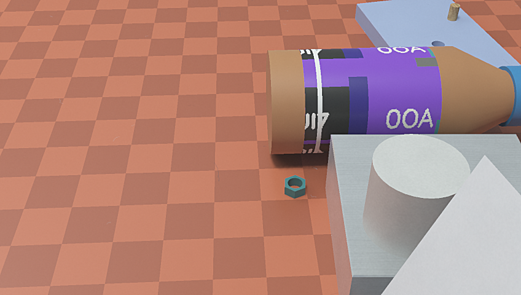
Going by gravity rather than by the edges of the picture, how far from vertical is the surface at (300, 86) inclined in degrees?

50

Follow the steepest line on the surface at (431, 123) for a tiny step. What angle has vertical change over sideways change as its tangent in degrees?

80

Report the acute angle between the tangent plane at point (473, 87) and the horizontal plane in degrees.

49

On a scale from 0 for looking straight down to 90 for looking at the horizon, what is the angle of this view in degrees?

50

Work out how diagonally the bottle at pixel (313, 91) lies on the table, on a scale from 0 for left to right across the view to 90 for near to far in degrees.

3

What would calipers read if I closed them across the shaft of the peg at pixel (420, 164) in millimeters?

32

